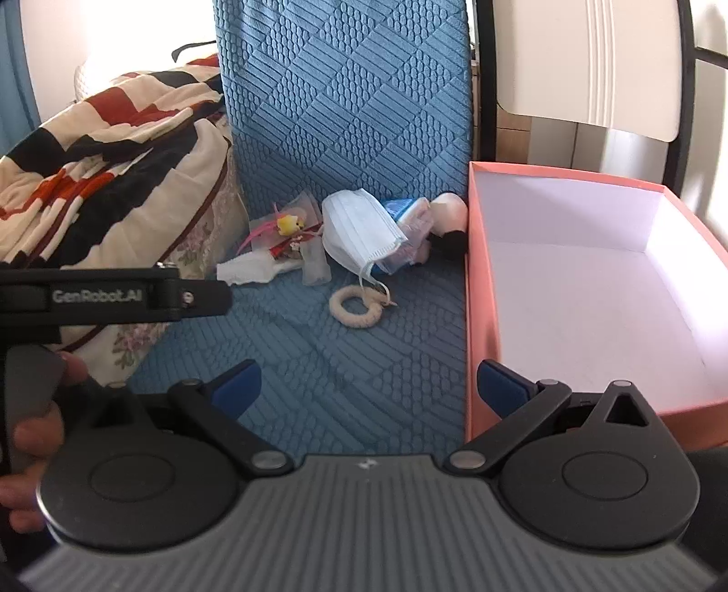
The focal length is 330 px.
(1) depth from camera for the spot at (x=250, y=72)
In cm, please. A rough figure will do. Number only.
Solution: 40
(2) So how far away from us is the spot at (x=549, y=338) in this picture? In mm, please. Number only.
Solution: 313
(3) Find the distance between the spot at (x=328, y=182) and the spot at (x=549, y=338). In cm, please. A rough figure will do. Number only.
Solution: 37
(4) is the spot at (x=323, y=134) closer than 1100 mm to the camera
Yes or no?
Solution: yes
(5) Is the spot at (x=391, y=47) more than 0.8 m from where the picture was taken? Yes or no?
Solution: no
